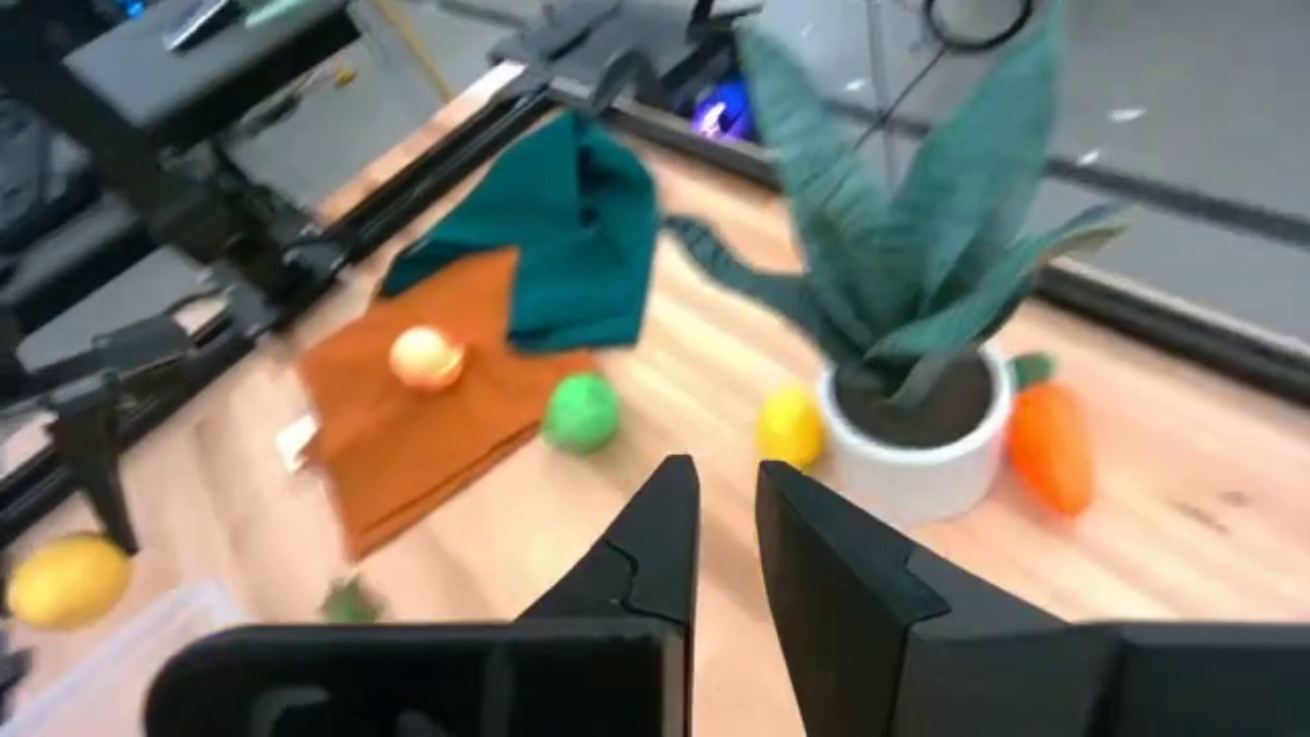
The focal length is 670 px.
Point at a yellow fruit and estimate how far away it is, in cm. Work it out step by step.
Position in the image: (66, 590)
Edge pixels: (41, 546), (95, 619)
Size in the image = √((95 − 41)² + (619 − 546)²) = 91 px
Actual size ≈ 4.0 cm
Distance from the camera = focal length × actual size / size in the image = 670 × 4.0 / 91 = 29.5 cm
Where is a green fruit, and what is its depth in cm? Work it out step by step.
Position in the image: (580, 426)
Edge pixels: (571, 451), (596, 376)
Size in the image = √((596 − 571)² + (451 − 376)²) = 79 px
Actual size ≈ 5.6 cm
Distance from the camera = focal length × actual size / size in the image = 670 × 5.6 / 79 = 47.5 cm
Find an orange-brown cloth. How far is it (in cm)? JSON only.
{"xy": [406, 443], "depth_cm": 53.7}
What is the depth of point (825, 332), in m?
0.296
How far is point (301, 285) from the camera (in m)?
0.704
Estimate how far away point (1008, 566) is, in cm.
35.0
